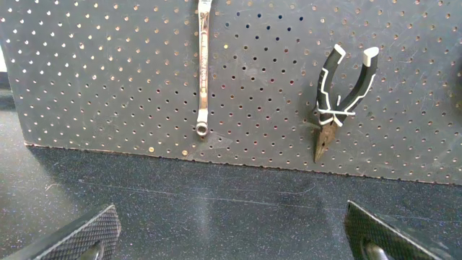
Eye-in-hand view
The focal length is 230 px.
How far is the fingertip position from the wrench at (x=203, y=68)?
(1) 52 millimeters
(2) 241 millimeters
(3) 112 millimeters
(2) 241 millimeters

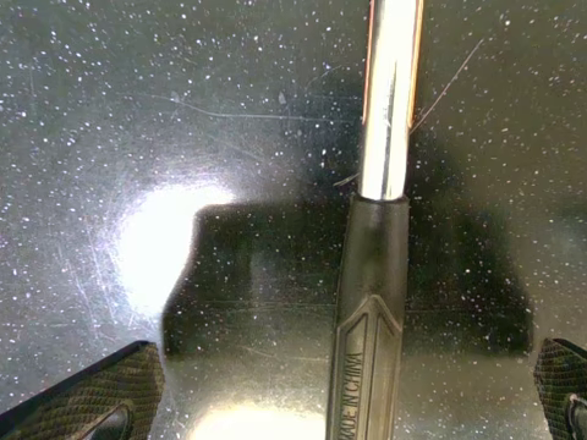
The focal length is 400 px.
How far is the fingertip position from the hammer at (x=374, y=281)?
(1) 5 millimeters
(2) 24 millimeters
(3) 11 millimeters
(2) 24 millimeters

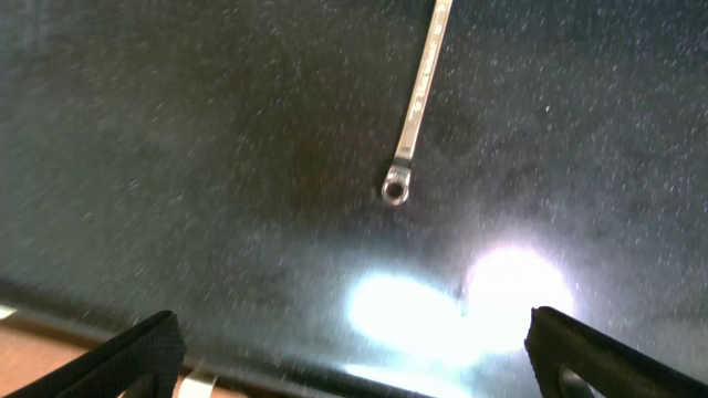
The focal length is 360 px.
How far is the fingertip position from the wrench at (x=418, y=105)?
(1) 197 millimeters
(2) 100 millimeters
(1) 197 millimeters

